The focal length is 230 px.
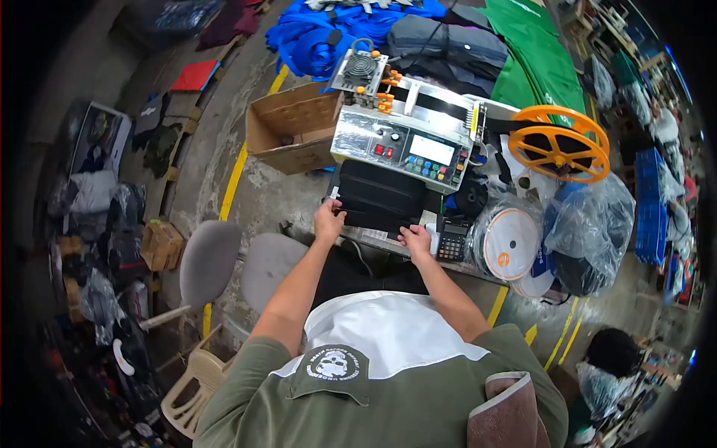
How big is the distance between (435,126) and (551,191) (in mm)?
601

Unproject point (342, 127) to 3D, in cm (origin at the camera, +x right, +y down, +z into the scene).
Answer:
(-6.2, -30.2, 63.0)

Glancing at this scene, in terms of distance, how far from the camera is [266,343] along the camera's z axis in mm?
296

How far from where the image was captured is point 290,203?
1483mm

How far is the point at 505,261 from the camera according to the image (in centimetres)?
67.3

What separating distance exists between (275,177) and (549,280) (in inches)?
68.75

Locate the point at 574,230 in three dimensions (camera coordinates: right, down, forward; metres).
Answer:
(0.681, 0.001, 0.507)

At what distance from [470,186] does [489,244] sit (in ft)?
0.67

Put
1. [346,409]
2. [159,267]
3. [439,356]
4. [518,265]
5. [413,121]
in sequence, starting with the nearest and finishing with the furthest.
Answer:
1. [346,409]
2. [439,356]
3. [413,121]
4. [518,265]
5. [159,267]

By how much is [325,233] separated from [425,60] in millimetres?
697

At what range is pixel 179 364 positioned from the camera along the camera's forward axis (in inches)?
51.28

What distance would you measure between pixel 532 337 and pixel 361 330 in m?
1.88

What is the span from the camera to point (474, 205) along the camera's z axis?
704 mm

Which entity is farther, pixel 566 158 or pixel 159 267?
pixel 159 267

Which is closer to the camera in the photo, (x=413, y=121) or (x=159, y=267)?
(x=413, y=121)

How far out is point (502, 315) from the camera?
1424 millimetres

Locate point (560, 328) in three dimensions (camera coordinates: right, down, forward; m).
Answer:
(1.775, 0.894, 1.349)

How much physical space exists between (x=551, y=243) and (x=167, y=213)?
2.67 meters

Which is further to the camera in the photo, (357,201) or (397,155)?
(357,201)

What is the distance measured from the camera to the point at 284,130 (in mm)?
1041

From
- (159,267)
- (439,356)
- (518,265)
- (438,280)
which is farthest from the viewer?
(159,267)

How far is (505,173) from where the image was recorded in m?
0.75

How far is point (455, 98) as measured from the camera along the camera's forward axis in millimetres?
597
